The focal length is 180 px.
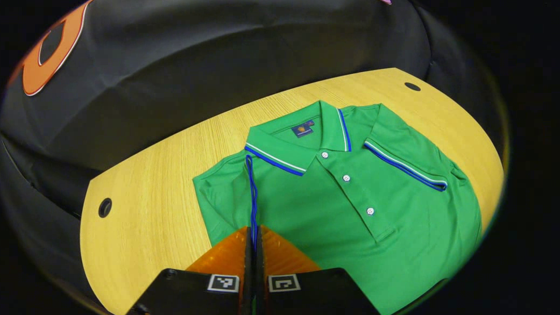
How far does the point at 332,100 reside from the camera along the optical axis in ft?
1.03

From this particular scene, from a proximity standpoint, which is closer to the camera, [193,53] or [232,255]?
[232,255]

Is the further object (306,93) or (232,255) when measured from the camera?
(306,93)

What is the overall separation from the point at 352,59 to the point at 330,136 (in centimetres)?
30.4

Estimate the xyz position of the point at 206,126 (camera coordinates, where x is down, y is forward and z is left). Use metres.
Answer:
(-0.072, 0.315, 0.144)

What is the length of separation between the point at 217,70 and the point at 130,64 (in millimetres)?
166

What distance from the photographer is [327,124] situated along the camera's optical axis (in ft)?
0.82

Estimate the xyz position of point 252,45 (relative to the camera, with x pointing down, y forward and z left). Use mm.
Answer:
(-230, 245, 40)

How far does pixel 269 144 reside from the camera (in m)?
0.24

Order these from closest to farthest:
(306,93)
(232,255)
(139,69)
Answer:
(232,255)
(139,69)
(306,93)

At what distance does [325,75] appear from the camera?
361mm

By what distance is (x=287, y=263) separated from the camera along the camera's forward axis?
84mm

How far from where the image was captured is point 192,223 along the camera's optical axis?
0.18m

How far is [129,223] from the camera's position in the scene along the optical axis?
174 mm

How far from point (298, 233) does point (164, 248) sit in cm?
17.0

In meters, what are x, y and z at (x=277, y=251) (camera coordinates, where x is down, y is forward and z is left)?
(0.071, 0.099, -0.001)

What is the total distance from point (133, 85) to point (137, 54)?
68 millimetres

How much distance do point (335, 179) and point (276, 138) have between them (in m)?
0.11

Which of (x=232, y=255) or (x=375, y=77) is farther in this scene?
(x=375, y=77)

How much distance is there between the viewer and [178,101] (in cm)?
26.8

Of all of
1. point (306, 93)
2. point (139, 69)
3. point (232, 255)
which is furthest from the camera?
point (306, 93)

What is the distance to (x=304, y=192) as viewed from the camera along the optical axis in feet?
0.64

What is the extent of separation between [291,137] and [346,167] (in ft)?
0.31
